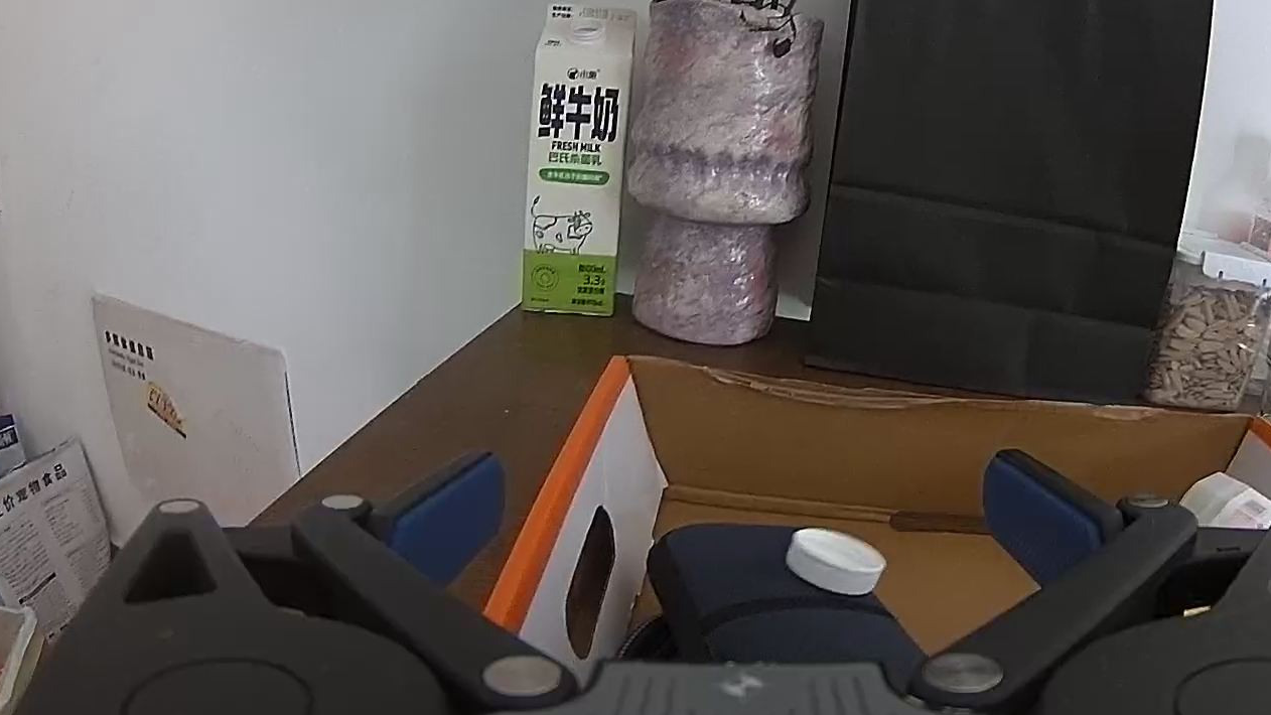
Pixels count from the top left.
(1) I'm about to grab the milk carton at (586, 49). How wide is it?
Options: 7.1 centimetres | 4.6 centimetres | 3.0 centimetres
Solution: 7.1 centimetres
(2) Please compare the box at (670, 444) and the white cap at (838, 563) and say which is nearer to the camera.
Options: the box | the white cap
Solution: the white cap
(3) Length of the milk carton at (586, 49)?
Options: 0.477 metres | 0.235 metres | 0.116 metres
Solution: 0.235 metres
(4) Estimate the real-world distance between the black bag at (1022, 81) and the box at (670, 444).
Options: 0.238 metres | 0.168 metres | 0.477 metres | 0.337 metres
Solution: 0.337 metres
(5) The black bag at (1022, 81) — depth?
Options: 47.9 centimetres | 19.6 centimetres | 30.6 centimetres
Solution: 47.9 centimetres
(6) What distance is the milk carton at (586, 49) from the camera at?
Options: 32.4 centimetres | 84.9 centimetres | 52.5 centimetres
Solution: 52.5 centimetres
